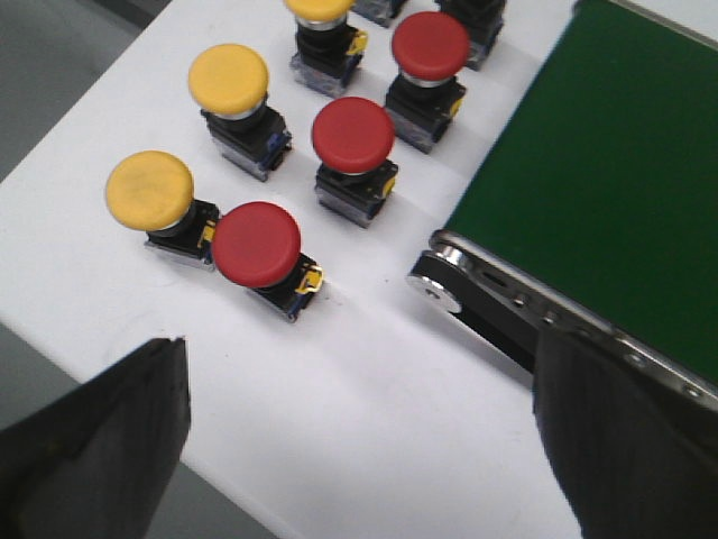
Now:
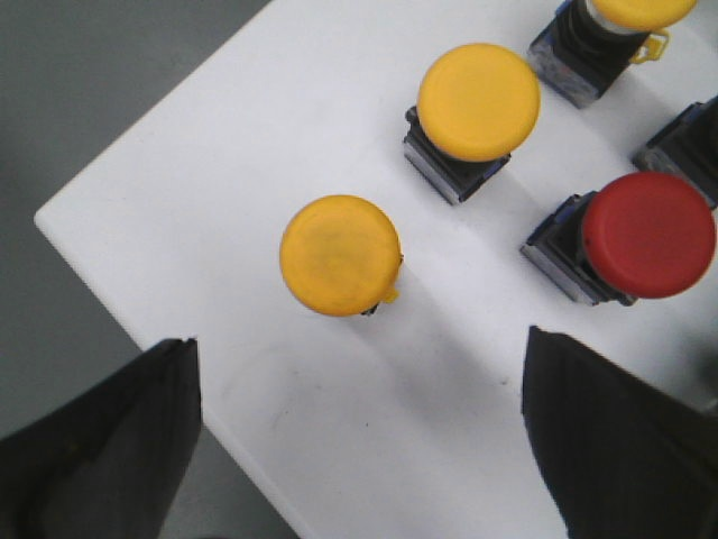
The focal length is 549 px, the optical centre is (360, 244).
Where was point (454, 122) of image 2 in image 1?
[213, 91]
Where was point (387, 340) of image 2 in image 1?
[231, 288]
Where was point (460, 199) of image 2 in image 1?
[262, 169]
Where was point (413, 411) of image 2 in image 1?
[260, 335]
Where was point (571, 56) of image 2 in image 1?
[313, 60]
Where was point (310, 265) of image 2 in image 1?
[127, 197]
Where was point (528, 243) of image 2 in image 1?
[316, 188]
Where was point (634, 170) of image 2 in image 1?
hidden
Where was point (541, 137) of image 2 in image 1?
hidden
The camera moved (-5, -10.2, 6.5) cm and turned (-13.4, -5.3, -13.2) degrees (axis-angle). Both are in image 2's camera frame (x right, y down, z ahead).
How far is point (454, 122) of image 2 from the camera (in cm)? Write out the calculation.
Match in image 1: (213, 91)
Lens distortion: small
Without the rotation = (213, 91) rotated by (13.4, 5.3, 13.2) degrees = (311, -82)
Parallax in y = -82 - 122 = -204 px
Pixels from centre = -82 - 244 = -326 px
Depth = (focal length * move down - pixels from centre * move ahead) / parallax = (549 * (-10.2) - (-326) * 6.5) / (-204) = (-5599.8 - (-2119)) / (-204) = -3480.8 / (-204) = 17.1 cm
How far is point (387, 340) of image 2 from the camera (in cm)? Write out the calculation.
Match in image 1: (231, 288)
Lens distortion: small
Without the rotation = (231, 288) rotated by (13.4, 5.3, 13.2) degrees = (290, 135)
Parallax in y = 135 - 340 = -205 px
Pixels from centre = 135 - 244 = -109 px
Depth = (focal length * move down - pixels from centre * move ahead) / parallax = (549 * (-10.2) - (-109) * 6.5) / (-205) = (-5599.8 - (-708.5)) / (-205) = -4891.3 / (-205) = 23.9 cm
